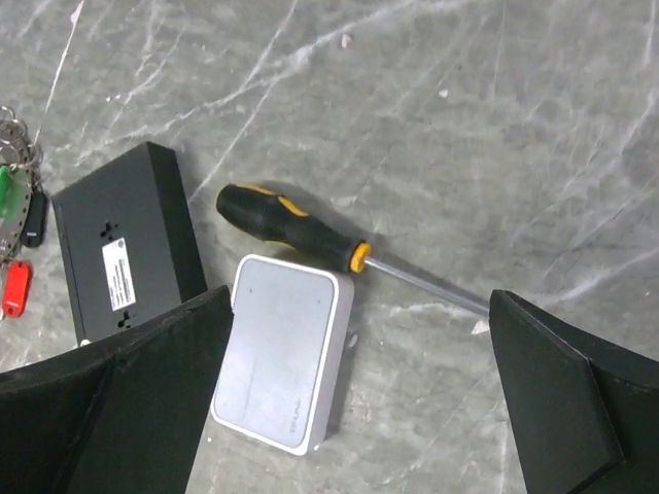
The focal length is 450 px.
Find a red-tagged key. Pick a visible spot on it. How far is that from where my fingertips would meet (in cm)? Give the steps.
Where the fingertips would meet: at (360, 301), depth ~ 14.9 cm
Red-tagged key: at (19, 273), depth ~ 37.0 cm
Ahead = object depth - fingertip depth = 37.0 - 14.9 = 22.1 cm
Right of the fingertips ~ -29.5 cm
Down from the fingertips ~ 0.5 cm
Total distance = sqrt(ahead**2 + right**2 + down**2) = sqrt(22.1**2 + (-29.5)**2 + 0.5**2) = 36.9 cm
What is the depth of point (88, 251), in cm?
31.3
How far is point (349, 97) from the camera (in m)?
0.28
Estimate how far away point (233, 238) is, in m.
0.30
